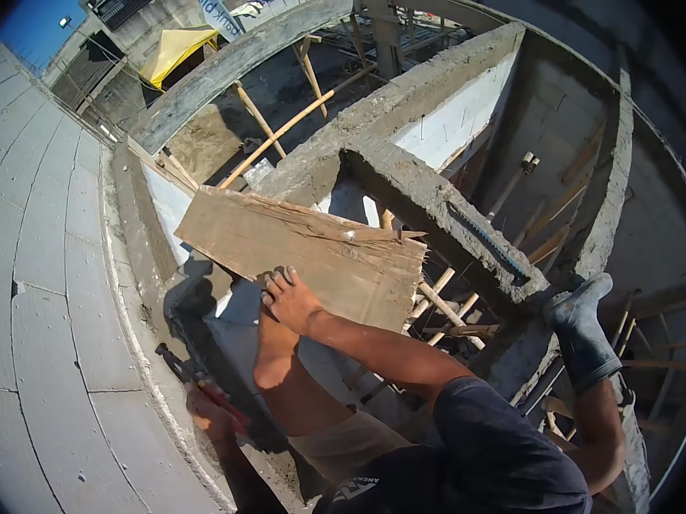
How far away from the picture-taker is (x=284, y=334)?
1.727ft

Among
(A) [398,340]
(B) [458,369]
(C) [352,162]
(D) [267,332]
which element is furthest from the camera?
(C) [352,162]

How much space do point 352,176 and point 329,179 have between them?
115 mm

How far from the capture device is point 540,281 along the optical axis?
527 millimetres

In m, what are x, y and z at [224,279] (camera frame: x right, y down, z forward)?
(-0.396, 0.073, 0.815)

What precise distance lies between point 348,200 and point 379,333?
0.77 meters

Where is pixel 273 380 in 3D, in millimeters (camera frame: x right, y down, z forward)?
(-123, 221, 423)

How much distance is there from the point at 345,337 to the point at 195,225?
0.61 m

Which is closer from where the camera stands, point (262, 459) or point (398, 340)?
point (398, 340)

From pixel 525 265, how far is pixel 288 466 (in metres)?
0.84

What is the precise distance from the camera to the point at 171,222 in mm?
1172

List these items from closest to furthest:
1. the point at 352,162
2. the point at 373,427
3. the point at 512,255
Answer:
the point at 373,427 < the point at 512,255 < the point at 352,162

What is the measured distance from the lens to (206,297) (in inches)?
31.62

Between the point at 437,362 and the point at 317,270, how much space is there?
11.76 inches

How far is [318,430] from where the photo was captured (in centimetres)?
40.3

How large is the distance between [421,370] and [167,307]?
790 mm

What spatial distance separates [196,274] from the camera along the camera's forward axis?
71.8 centimetres

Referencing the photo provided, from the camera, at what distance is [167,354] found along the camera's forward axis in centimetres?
37.2

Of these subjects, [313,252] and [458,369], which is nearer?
[458,369]

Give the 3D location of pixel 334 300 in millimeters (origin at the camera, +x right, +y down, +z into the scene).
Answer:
(-15, 81, 493)

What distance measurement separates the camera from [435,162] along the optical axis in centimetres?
136.1

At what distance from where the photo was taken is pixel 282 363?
451mm

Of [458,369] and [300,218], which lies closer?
[458,369]
